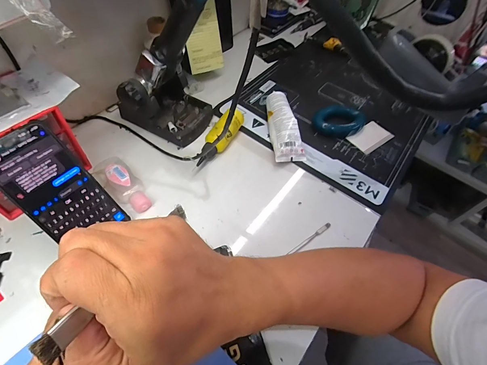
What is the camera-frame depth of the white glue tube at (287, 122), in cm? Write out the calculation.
Opposite edges: (274, 91), (291, 161)
Physical span parallel to the image plane ≈ 12.6 cm
Apparent span = √((291 - 274)² + (161 - 91)²) = 72 px
Focal length ≈ 270 px
Distance from the camera = focal length · physical span / apparent span = 270 · 12.6 / 72 = 47.2 cm
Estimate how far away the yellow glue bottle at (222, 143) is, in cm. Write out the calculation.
Opposite edges: (239, 110), (196, 166)
Physical span parallel to the image plane ≈ 11.5 cm
Apparent span = √((239 - 196)² + (166 - 110)²) = 71 px
Distance from the camera = focal length · physical span / apparent span = 270 · 11.5 / 71 = 43.7 cm
